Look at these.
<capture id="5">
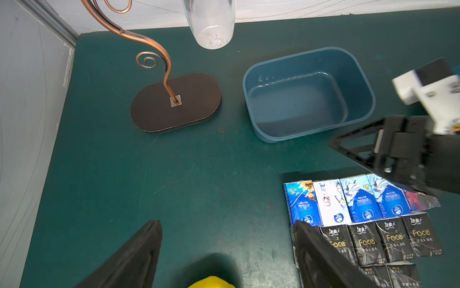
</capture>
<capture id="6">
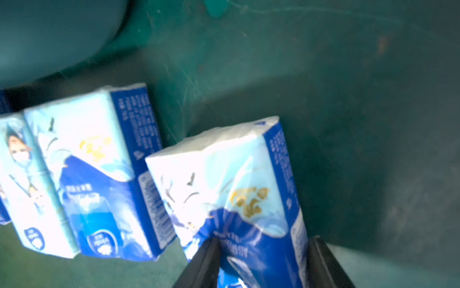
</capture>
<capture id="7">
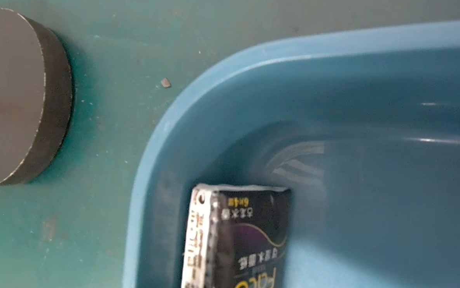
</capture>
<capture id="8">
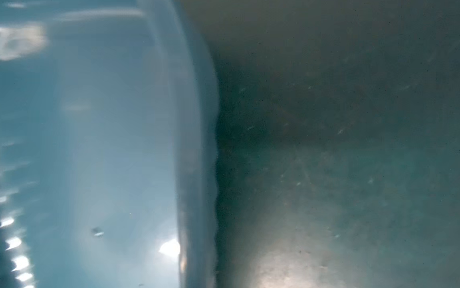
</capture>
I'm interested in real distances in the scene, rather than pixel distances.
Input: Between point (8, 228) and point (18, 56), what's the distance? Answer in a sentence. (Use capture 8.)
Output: A straight line from point (8, 228) to point (18, 56) would be 107 millimeters long.
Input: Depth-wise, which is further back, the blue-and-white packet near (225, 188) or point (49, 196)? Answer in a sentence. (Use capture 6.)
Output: From the camera's viewpoint, the farther of the blue-and-white packet near (225, 188) and point (49, 196) is point (49, 196).
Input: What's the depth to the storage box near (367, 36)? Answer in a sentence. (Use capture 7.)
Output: The z-distance from the camera to the storage box near (367, 36) is 69 millimeters.
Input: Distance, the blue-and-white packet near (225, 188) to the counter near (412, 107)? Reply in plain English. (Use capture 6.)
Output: Straight-line distance, the blue-and-white packet near (225, 188) to the counter near (412, 107): 72 millimeters.
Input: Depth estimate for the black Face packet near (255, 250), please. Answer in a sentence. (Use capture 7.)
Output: The black Face packet near (255, 250) sits 101 millimeters from the camera.
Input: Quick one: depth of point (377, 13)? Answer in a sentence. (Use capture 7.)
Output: The camera sees point (377, 13) at a depth of 130 millimeters.
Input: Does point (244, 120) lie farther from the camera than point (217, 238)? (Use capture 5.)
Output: yes
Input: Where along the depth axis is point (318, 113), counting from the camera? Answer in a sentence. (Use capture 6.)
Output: The image puts point (318, 113) at a depth of 84 millimeters.
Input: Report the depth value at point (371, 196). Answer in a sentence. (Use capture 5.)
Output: Looking through the camera, point (371, 196) is about 293 millimeters away.
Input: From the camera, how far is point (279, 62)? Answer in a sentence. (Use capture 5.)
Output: Point (279, 62) lies at roughly 343 millimeters from the camera.
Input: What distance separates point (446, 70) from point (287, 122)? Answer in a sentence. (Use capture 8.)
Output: The vector from point (446, 70) to point (287, 122) has a length of 63 millimeters.
